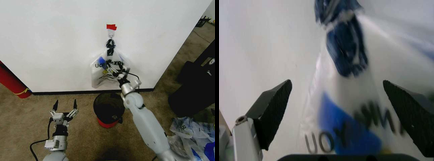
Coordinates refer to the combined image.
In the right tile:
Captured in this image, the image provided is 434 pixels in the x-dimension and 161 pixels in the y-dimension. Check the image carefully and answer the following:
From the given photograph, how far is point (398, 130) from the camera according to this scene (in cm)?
15.3

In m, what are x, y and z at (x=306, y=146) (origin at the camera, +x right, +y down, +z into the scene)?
(-0.052, 0.139, 0.308)

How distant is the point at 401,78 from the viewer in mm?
134

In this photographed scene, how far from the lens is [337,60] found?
183 millimetres

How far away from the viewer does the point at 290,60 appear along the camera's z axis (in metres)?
0.255

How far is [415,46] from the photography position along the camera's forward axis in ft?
0.420

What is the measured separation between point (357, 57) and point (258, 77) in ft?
1.003

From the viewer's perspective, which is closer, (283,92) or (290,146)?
(283,92)

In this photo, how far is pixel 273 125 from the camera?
84 millimetres

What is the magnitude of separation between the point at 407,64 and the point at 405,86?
20mm

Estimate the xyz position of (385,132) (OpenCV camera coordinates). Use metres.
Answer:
(0.094, 0.059, 0.168)

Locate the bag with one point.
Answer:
(346, 111)

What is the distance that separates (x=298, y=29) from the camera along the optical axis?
0.732 ft

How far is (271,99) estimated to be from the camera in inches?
3.29

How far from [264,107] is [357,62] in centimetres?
13.4

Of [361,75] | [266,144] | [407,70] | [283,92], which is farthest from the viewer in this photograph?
[361,75]

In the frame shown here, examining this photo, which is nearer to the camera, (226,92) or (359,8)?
(359,8)

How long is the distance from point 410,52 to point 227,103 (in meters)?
0.705
